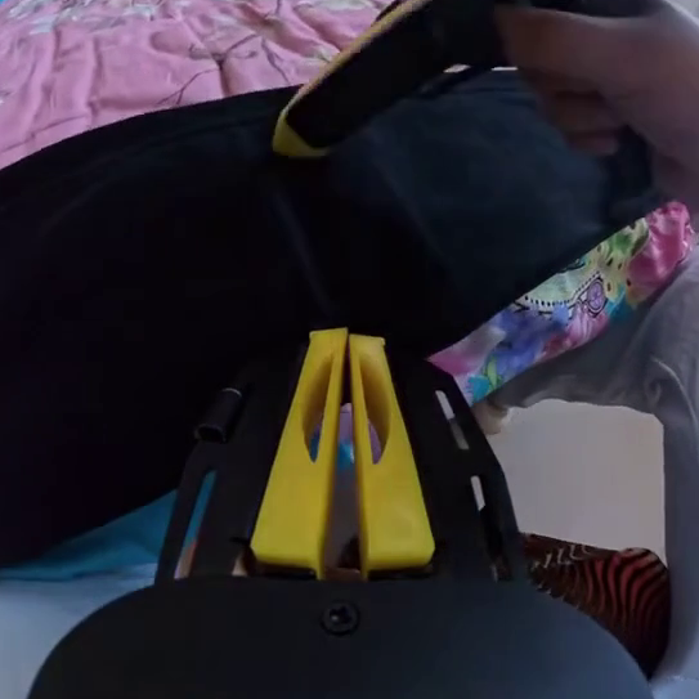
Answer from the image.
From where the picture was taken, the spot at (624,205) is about 276 millimetres away.
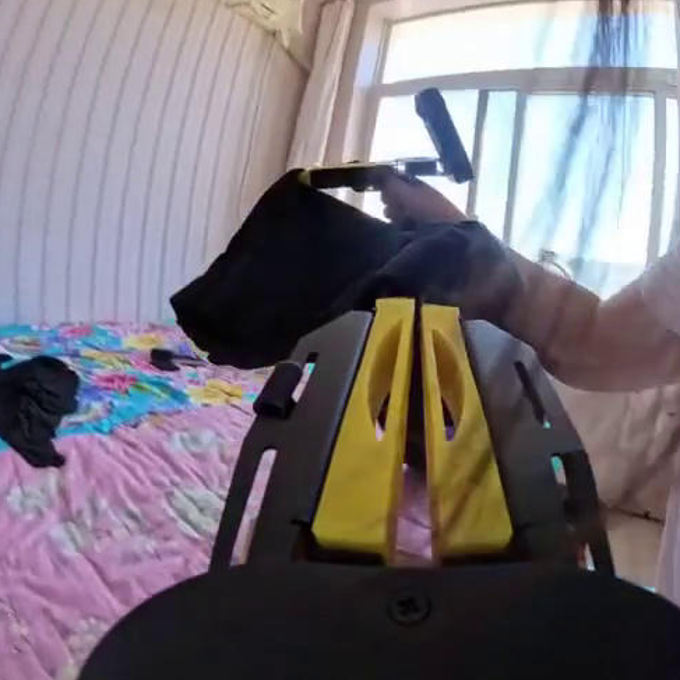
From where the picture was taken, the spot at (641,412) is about 1702 millimetres away.
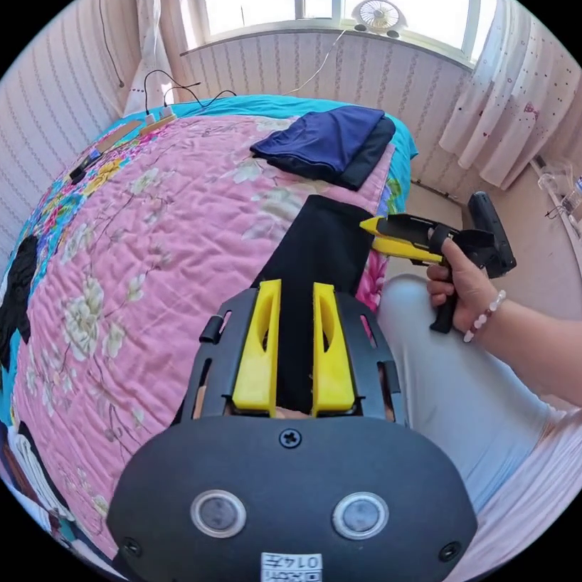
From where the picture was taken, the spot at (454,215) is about 1287 millimetres away.
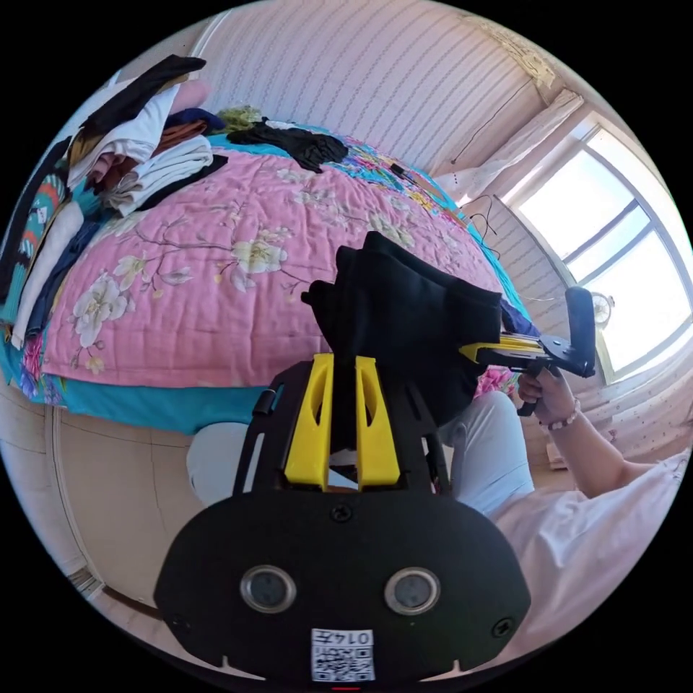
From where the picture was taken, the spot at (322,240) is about 496 millimetres away.
